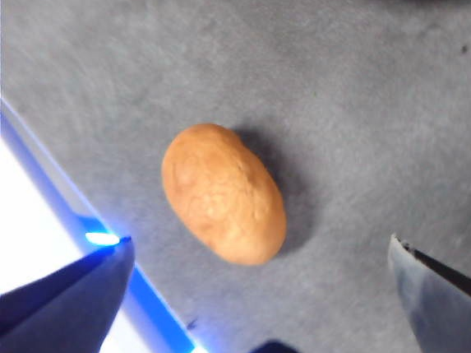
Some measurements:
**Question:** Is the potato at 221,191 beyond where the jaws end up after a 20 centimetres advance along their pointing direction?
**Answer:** no

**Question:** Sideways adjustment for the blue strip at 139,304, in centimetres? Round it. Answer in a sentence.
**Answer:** It's 3 centimetres left.

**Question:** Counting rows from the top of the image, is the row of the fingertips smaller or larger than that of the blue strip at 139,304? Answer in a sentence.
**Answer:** The row number is smaller for the fingertips.

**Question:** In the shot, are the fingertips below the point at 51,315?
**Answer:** No.

